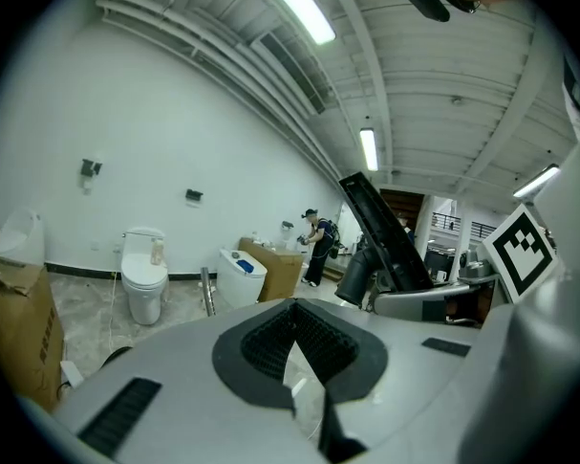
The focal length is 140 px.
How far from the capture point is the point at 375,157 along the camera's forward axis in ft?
6.668

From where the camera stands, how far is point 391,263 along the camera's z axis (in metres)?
0.151

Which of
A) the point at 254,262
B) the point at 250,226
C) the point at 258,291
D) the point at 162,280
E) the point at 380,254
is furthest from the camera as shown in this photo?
the point at 250,226

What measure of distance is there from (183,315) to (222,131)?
78.25 inches

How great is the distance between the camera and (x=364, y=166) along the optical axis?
3022 mm

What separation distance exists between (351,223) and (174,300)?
569.3 centimetres

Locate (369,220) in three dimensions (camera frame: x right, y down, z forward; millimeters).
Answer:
(107, -15, 180)

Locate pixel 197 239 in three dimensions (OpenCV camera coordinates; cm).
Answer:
(-111.9, 9.8, 157.7)

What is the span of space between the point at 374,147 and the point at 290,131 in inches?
55.52

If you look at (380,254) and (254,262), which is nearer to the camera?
(380,254)

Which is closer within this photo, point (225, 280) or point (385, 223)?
point (385, 223)

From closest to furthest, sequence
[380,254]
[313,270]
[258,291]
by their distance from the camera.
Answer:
[380,254] → [258,291] → [313,270]

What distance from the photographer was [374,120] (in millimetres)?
1612

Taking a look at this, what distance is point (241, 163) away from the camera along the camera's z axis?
1.760 m

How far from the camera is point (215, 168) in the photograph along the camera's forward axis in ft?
5.022

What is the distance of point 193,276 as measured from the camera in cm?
160.6

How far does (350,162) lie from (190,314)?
3.887 meters

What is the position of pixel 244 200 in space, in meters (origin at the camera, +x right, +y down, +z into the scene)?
(-0.646, -0.442, 1.951)

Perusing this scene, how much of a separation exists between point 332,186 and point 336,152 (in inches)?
46.74

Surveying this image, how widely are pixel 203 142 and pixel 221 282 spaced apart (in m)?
1.623

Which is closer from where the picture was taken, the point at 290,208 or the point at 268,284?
the point at 268,284

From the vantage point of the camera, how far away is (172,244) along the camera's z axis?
135.8 centimetres

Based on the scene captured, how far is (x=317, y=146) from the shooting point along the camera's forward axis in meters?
2.273
